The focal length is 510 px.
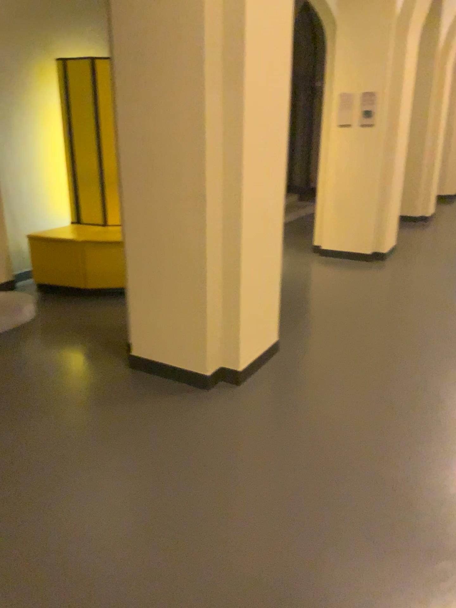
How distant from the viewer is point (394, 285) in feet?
15.1

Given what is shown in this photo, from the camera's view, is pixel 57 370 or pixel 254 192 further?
pixel 57 370

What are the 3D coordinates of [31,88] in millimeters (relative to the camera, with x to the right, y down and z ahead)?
(-1672, -1785, 4336)

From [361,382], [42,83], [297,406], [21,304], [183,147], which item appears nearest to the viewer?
[183,147]

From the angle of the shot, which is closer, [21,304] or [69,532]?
[69,532]

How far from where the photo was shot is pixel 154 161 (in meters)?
2.59

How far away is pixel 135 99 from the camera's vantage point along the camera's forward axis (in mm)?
2549

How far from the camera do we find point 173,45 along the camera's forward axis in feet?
7.75

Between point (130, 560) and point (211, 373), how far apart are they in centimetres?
124

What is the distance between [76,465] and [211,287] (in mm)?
1057

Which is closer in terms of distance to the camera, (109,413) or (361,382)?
(109,413)

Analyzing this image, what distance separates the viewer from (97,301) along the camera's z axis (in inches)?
166

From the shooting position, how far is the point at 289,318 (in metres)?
3.83

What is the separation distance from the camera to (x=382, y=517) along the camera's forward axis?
191cm

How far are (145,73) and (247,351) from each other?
155cm

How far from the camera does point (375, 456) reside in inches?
89.2

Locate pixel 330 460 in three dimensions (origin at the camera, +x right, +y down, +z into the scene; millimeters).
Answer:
(452, 717, 2232)

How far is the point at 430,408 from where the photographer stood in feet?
8.75

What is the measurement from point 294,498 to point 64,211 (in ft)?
11.8

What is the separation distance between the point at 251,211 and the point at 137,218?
63cm

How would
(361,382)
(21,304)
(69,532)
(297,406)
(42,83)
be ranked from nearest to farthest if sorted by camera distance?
(69,532) → (297,406) → (361,382) → (21,304) → (42,83)

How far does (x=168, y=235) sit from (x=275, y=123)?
2.82 ft

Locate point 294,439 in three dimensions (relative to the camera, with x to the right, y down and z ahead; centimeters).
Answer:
(32, 67, 238)
